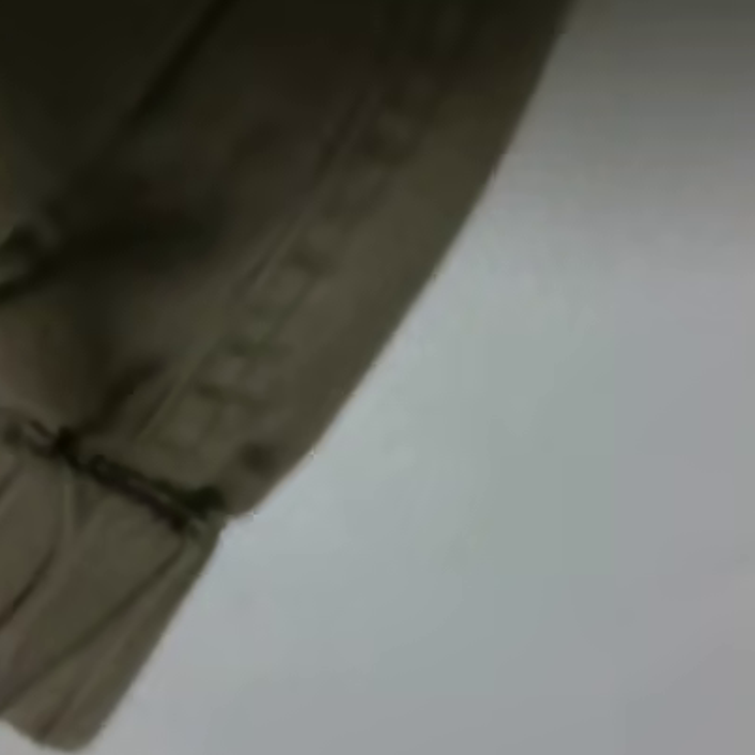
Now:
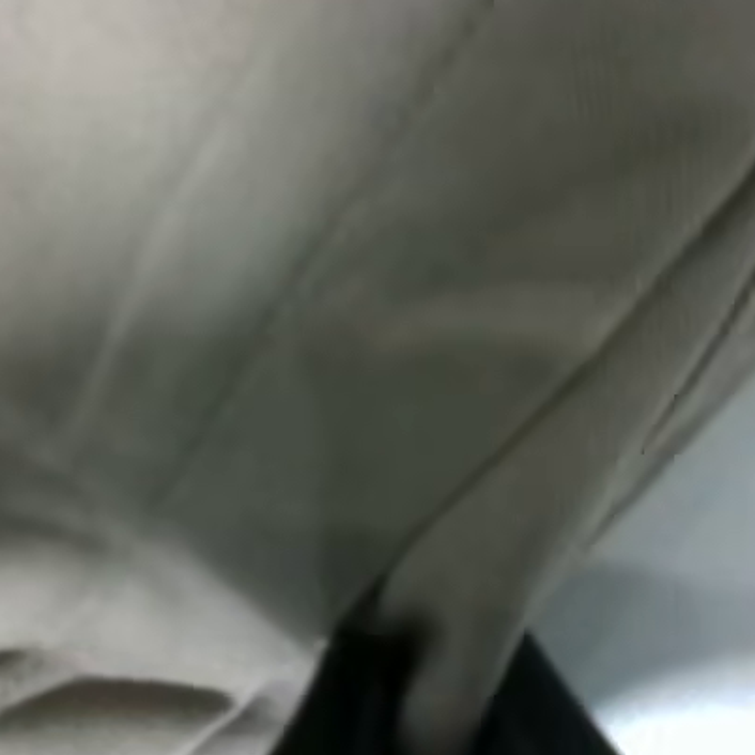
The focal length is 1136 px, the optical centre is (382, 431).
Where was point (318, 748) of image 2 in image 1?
on the gripper
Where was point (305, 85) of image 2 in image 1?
out of view
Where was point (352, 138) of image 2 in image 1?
out of view
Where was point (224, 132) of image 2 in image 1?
out of view
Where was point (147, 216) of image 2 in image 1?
out of view
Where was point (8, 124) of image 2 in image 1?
out of view
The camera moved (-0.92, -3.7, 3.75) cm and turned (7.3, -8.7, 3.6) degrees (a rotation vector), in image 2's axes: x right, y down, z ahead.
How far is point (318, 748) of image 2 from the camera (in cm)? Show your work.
Match in image 1: it moves with the camera, so can't triangulate
Depth ≈ 9.5 cm
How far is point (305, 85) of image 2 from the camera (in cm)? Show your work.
Match in image 1: out of view, so can't triangulate
Depth ≈ 9.4 cm
